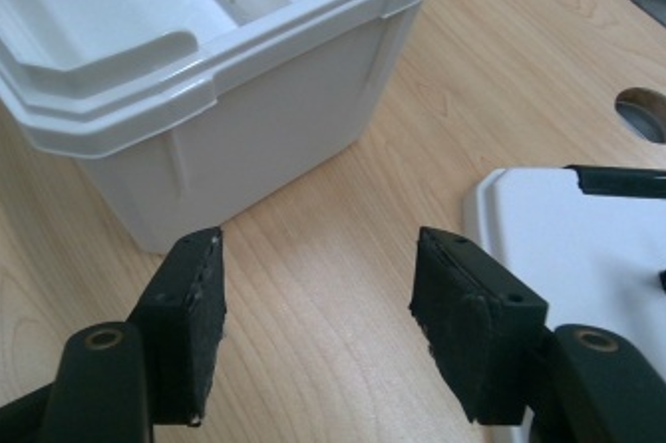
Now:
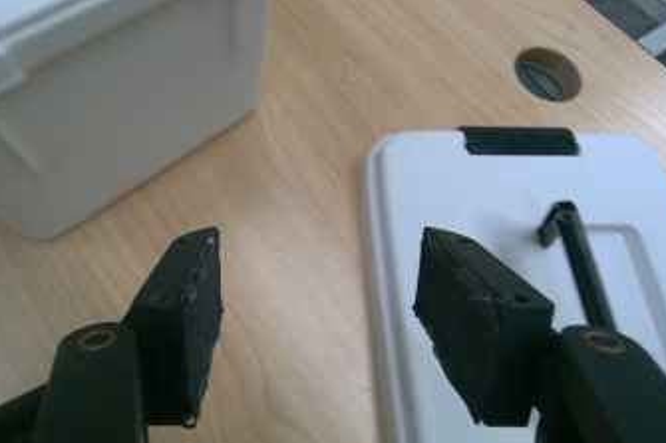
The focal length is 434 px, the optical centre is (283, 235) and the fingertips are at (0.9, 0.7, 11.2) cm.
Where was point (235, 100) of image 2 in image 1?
[350, 128]
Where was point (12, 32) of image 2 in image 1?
[221, 61]
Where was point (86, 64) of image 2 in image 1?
[259, 91]
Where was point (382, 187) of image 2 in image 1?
[496, 222]
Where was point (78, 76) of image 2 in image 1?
[250, 102]
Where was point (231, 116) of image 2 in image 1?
[342, 144]
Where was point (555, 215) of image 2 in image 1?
out of view
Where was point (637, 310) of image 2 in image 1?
out of view
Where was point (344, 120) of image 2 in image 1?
[446, 152]
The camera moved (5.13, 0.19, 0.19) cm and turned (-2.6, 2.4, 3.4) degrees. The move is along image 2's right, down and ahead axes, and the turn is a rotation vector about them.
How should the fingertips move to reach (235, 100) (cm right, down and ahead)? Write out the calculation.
Same point in image 1: (350, 128)
Lens distortion: small
Corrected for the turn = (350, 128) rotated by (2.6, -2.4, -3.4) degrees = (325, 104)
Disparity in x = 325 - 235 = 90 px
Pixels from centre = 325 - 283 = 42 px
Depth = (focal length * move right - pixels from centre * move ahead) / disparity = (434 * 5.13 - 42 * 0.19) / 90 = (2226.42 - 7.98) / 90 = 2218.44 / 90 = 24.6 cm
Right of the camera = (x - centre x) * depth / focal length = (235 - 283) * 24.6 / 434 = -2.7 cm
Down from the camera = (y - centre y) * depth / focal length = (100 - 235) * 24.6 / 434 = -7.7 cm
From the fingertips = (right, down, depth) - fingertips = (-2.7, -7.7, 24.6) - (0.9, 0.7, 11.2) = (-3.6, -8.4, 13.4) cm
Would closing now pinch that exact spot? no
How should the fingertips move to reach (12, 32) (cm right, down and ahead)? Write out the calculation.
Same point in image 1: (221, 61)
Lens distortion: small
Corrected for the turn = (221, 61) rotated by (2.6, -2.4, -3.4) degrees = (190, 41)
Disparity in x = 190 - 12 = 178 px
Pixels from centre = 190 - 283 = -93 px
Depth = (focal length * move right - pixels from centre * move ahead) / disparity = (434 * 5.13 - (-93) * 0.19) / 178 = (2226.42 - (-17.67)) / 178 = 2244.09 / 178 = 12.6 cm
Right of the camera: about -8.0 cm
Down from the camera: about -6.0 cm
From the fingertips = (right, down, depth) - fingertips = (-8.0, -6.0, 12.6) - (0.9, 0.7, 11.2) = (-8.9, -6.7, 1.4) cm
Would closing now pinch that exact spot? no
